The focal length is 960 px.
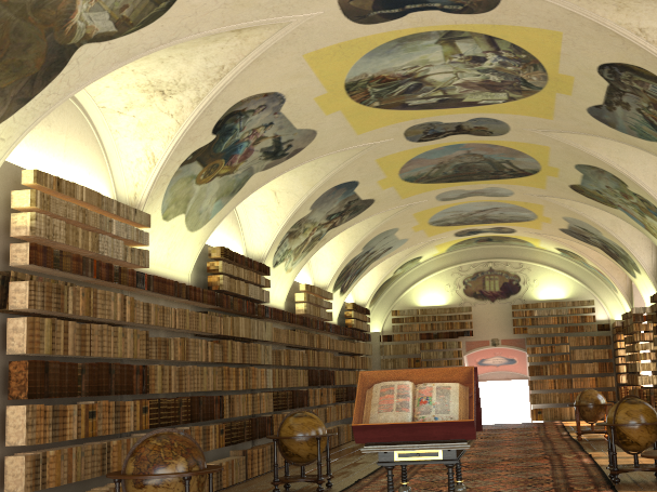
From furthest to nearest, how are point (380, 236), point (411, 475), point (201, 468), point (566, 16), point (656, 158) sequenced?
point (380, 236) → point (656, 158) → point (411, 475) → point (566, 16) → point (201, 468)

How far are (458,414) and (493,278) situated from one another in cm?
3143

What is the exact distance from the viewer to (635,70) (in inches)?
606

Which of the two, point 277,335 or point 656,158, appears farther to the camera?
point 277,335

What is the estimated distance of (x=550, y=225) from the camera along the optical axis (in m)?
33.7

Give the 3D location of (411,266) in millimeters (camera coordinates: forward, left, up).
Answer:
(41023, -3581, -878)

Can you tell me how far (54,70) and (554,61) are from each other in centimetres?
847

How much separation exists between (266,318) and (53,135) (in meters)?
10.2

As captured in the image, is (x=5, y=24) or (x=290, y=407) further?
(x=290, y=407)

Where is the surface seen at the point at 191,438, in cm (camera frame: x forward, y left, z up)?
(1120, 156, -220)

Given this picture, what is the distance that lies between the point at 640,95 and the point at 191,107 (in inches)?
305

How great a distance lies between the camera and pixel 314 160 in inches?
877

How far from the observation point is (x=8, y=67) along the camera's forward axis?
11.6 meters

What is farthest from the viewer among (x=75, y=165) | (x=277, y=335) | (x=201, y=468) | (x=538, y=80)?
(x=277, y=335)

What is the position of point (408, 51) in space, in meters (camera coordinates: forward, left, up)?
(16.48, -1.39, 3.38)

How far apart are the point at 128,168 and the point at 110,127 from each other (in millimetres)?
816

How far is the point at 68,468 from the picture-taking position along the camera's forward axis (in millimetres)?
13212

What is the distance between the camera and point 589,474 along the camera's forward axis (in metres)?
17.4

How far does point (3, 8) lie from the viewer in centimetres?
1073

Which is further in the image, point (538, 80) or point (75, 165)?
point (538, 80)

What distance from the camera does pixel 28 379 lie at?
12.4 meters

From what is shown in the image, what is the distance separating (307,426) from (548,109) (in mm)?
8052

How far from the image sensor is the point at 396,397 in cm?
1007
